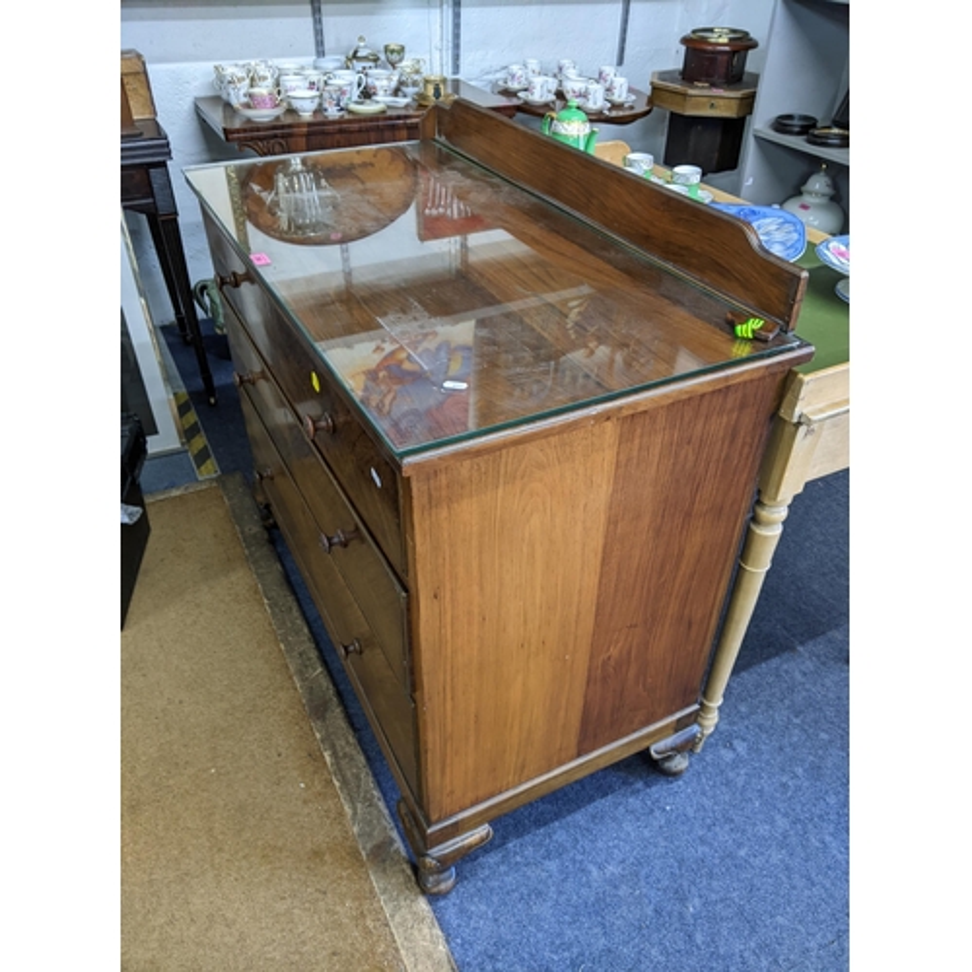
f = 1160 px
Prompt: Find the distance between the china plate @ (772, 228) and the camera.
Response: 7.5 feet

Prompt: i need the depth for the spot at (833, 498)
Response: 10.1 feet

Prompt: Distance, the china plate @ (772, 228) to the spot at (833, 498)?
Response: 3.4 feet

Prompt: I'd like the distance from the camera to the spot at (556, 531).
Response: 6.0 feet

